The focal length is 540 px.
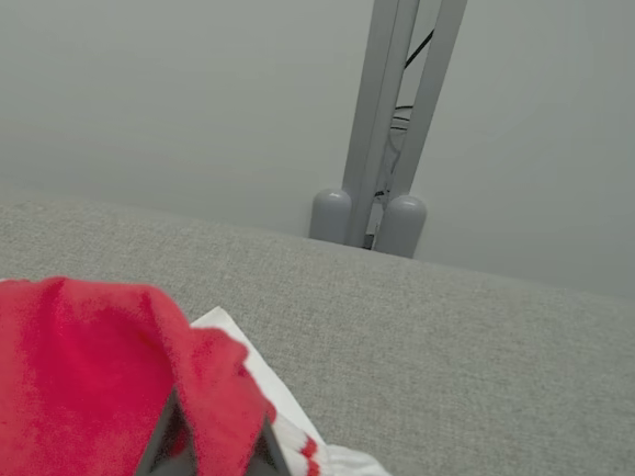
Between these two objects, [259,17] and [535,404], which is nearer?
[535,404]

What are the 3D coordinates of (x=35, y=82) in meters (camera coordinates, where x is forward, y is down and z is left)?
(0.554, -0.166, 0.294)

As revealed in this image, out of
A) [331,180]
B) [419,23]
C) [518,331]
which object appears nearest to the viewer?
[518,331]

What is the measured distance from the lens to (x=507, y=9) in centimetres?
48.0

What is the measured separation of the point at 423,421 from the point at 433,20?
1.246 ft

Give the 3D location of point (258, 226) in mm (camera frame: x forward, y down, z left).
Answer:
(615, -13, 68)

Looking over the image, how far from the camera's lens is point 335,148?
55.6 centimetres

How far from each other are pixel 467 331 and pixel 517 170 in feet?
1.097

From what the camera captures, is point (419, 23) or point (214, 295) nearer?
point (214, 295)

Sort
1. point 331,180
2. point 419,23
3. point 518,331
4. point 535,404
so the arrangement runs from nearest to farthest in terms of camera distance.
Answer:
point 535,404 < point 518,331 < point 419,23 < point 331,180

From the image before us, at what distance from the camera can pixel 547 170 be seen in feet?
1.789

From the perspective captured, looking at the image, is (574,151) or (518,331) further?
(574,151)

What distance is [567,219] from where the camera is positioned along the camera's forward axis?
0.569m

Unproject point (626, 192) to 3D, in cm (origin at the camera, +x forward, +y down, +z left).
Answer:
(54.4, -3.5, -26.5)

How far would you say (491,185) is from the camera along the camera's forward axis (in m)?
0.563

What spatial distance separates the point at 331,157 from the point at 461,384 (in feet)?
1.216

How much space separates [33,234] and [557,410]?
0.253 meters

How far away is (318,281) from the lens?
0.879 feet

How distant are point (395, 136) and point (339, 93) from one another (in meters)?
0.068

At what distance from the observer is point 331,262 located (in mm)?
286

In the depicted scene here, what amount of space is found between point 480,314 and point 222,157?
1.232 ft

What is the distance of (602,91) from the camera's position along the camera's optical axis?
0.501m

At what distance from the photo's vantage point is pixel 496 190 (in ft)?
1.853
